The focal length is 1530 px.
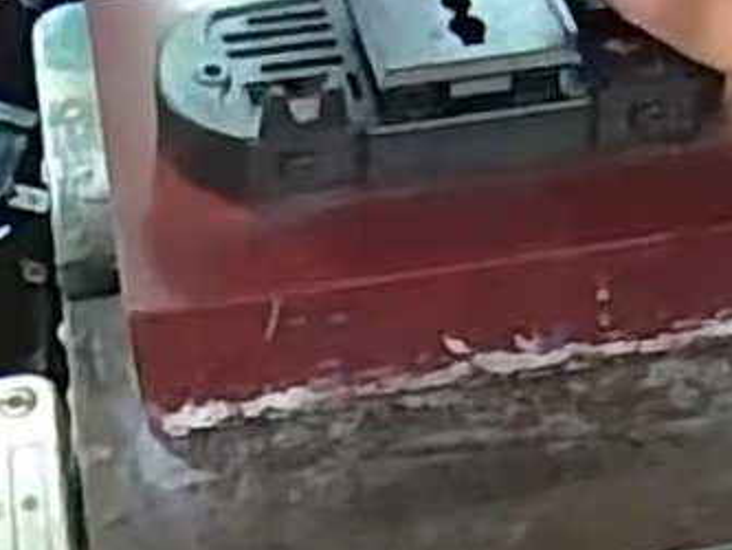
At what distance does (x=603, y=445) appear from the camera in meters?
0.303

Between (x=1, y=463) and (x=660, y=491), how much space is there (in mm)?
130

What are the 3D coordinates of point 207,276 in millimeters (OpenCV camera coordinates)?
(-29, 0, 280)

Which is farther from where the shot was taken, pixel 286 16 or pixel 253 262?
pixel 286 16

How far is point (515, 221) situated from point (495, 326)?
0.021m

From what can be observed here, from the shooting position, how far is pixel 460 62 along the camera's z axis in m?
0.287

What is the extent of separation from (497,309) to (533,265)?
11 millimetres

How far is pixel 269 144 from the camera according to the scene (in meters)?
0.282

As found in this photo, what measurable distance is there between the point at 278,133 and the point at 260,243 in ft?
0.068

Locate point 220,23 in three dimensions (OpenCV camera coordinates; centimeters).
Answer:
(-2.9, -5.1, 30.8)

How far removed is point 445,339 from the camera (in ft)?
0.978

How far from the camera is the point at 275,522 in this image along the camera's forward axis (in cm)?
28.9

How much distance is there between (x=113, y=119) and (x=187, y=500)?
7.8 cm

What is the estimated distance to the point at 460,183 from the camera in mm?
295

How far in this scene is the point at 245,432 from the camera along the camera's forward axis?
0.303 meters

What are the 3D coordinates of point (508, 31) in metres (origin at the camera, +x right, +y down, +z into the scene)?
(0.027, -0.047, 0.291)

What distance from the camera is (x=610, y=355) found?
0.312 metres

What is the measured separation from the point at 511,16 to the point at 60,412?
0.120 m

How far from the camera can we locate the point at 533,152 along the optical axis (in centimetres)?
29.9
